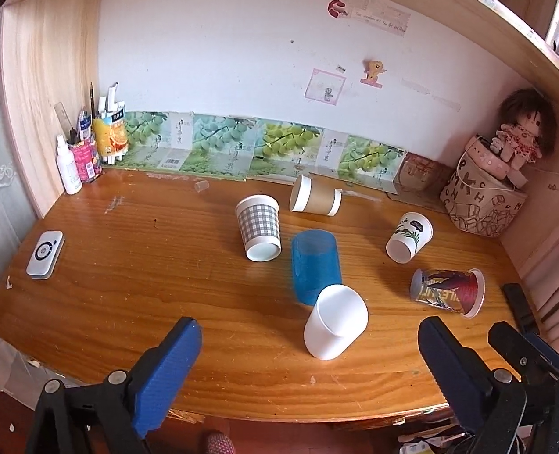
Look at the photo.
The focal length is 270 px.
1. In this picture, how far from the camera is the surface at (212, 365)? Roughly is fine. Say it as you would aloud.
two hundred ninety millimetres
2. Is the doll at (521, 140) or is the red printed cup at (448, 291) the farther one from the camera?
the doll
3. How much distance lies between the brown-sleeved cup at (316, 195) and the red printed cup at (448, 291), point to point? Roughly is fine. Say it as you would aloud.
two hundred seventy-nine millimetres
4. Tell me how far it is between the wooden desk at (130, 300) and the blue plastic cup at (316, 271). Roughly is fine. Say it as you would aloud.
two hundred sixty-seven millimetres
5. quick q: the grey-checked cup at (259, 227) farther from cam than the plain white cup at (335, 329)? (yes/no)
yes
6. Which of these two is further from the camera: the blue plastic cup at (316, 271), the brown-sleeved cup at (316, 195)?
the brown-sleeved cup
